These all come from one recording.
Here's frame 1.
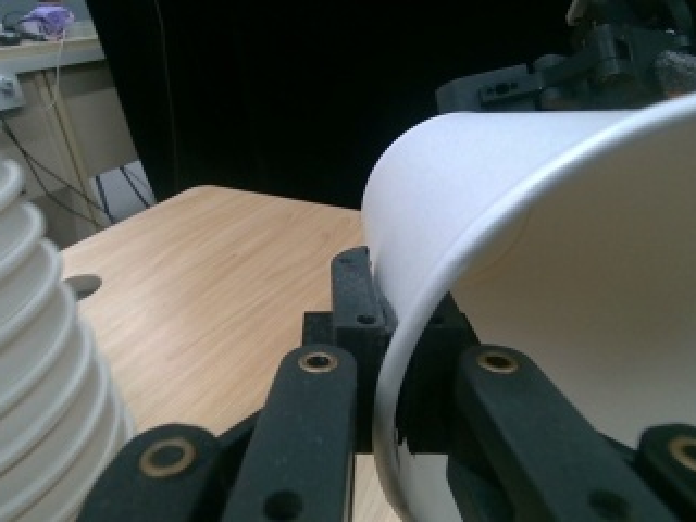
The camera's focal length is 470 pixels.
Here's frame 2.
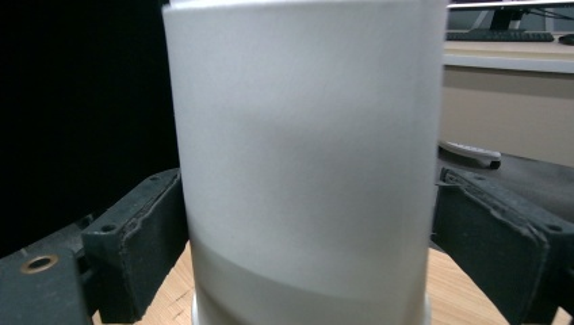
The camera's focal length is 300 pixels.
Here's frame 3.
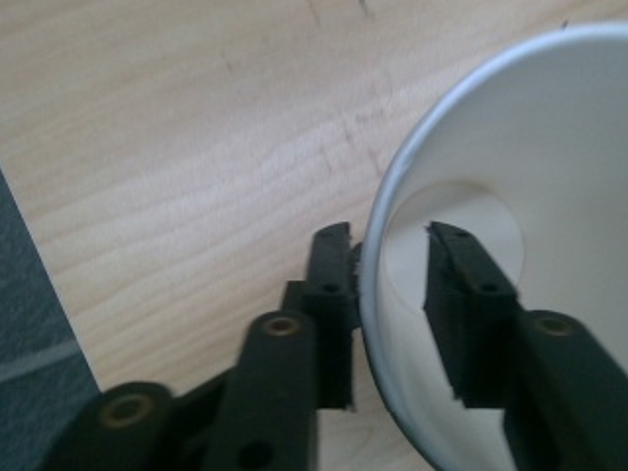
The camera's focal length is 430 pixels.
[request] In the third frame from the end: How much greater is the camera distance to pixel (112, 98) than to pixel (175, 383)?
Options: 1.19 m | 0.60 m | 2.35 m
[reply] 1.19 m
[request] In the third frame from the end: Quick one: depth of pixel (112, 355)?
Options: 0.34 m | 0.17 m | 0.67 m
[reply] 0.34 m
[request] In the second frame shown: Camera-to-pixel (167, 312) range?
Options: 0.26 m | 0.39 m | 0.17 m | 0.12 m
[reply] 0.39 m
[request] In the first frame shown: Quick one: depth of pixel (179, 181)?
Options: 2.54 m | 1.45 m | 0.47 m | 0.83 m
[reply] 1.45 m
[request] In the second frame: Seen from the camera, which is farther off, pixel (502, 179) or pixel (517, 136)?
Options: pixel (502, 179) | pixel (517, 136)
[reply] pixel (502, 179)
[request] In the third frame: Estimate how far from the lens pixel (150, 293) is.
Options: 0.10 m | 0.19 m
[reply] 0.19 m
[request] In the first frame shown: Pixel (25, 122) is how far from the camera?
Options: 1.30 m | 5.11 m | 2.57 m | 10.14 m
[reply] 1.30 m
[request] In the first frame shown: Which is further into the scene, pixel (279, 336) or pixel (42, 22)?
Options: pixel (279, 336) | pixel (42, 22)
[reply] pixel (42, 22)
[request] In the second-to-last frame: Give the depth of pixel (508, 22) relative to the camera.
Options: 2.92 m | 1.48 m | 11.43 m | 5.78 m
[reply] 1.48 m
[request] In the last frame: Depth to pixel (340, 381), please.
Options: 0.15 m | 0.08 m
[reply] 0.08 m
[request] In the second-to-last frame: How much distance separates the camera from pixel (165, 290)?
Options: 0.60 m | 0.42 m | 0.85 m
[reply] 0.42 m
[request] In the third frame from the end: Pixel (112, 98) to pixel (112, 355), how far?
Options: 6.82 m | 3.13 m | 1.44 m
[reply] 1.44 m
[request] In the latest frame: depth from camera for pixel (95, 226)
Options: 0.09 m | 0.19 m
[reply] 0.19 m
